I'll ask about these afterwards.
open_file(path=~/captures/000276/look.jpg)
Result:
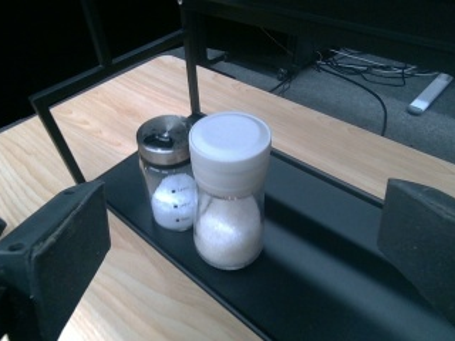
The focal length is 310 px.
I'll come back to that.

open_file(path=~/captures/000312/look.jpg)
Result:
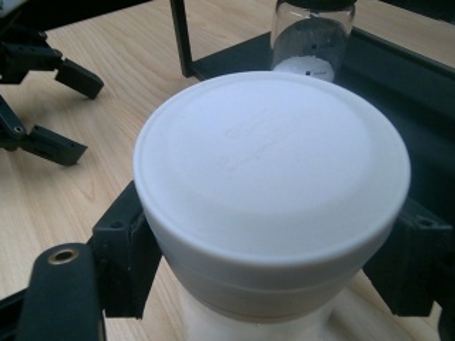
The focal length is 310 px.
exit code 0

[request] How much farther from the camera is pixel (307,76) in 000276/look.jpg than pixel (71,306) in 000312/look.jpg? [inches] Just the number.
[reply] 78.1
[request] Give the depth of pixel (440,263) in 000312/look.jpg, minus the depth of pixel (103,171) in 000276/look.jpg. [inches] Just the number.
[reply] -12.9
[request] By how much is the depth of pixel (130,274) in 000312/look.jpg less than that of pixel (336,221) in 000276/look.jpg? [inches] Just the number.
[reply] 10.3
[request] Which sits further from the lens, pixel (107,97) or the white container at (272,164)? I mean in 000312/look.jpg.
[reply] pixel (107,97)
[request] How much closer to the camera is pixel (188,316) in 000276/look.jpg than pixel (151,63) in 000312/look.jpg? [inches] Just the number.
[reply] 3.5
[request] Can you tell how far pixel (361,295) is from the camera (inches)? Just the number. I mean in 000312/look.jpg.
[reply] 7.0
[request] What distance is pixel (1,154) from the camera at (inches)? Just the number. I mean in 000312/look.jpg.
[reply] 10.4
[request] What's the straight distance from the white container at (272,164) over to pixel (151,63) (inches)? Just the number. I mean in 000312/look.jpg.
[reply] 13.1
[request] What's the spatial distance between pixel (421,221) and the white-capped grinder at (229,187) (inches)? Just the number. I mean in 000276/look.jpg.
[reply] 5.5
